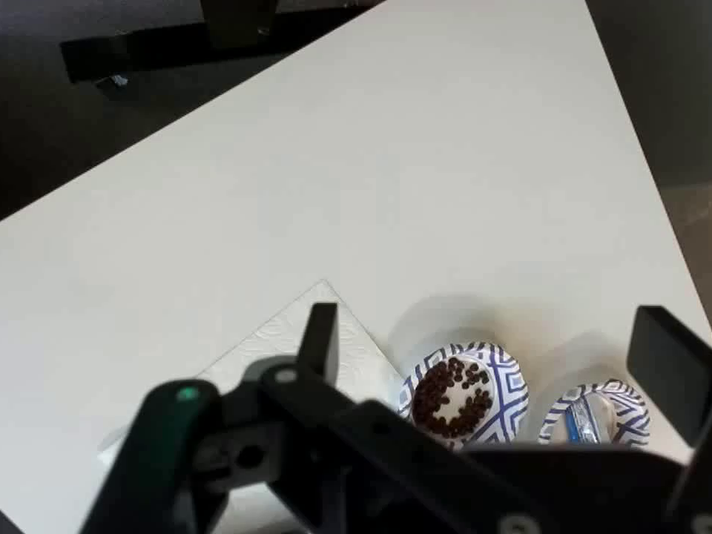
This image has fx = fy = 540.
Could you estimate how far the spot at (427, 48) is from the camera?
Approx. 53.1 cm

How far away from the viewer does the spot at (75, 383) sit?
Approx. 52.7 cm

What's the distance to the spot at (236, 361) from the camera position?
Approx. 55.3 cm

